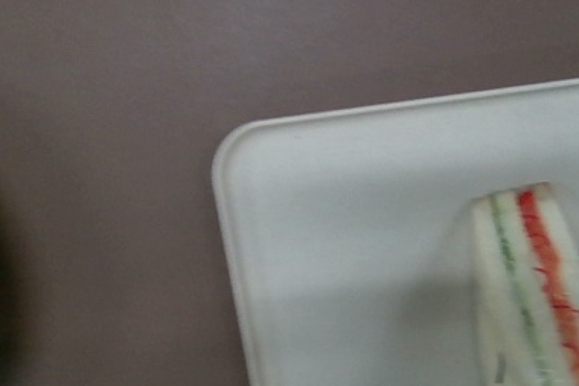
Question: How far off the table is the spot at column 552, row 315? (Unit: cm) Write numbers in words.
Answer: six centimetres

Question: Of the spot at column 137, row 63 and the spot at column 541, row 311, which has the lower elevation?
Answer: the spot at column 137, row 63

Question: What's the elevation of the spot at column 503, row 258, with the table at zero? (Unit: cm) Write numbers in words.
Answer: three centimetres

